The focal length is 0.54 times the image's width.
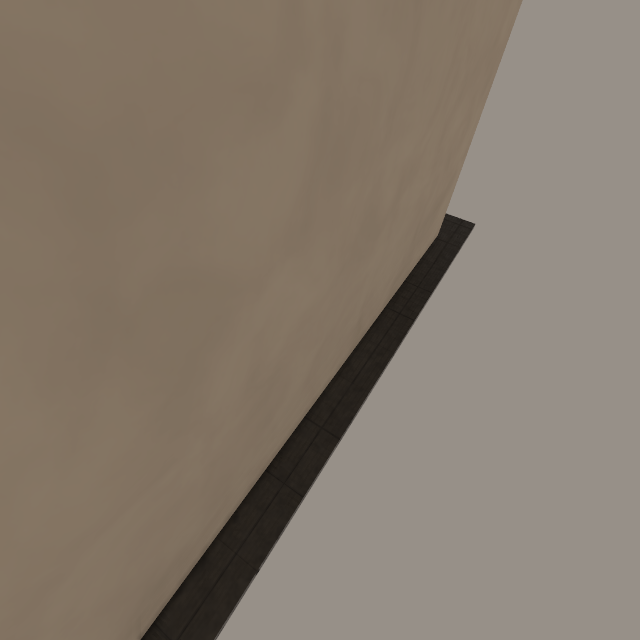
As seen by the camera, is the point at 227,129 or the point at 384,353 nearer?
the point at 227,129

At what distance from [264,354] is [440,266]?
1899 millimetres

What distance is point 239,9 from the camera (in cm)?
46.6

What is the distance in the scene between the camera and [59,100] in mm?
345

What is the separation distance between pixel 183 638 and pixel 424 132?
196.3 cm

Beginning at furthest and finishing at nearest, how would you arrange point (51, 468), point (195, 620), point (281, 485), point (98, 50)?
point (281, 485) > point (195, 620) > point (51, 468) > point (98, 50)

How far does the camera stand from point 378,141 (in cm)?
103.2

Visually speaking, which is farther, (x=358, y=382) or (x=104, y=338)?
(x=358, y=382)

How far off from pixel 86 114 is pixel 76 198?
3.44 inches

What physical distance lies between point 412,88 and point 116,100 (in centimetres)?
96.1

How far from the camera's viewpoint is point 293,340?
115.5 cm

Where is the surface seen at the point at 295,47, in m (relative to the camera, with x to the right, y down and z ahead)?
(-0.040, -0.444, 0.583)

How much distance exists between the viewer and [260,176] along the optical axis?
2.138 ft

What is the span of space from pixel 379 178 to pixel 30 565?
124.0cm

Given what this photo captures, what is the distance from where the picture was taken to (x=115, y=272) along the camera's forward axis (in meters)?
0.482

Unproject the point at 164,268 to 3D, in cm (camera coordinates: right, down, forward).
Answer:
(-24.0, -7.9, 55.3)

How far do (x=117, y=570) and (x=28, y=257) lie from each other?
0.817 m

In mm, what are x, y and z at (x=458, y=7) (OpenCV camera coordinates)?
(425, -960, 1100)

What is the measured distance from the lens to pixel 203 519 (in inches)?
46.32

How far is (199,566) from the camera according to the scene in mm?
1311

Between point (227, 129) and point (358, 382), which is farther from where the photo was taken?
point (358, 382)

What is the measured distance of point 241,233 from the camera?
67.8cm

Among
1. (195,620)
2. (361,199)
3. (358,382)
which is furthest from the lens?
(358,382)
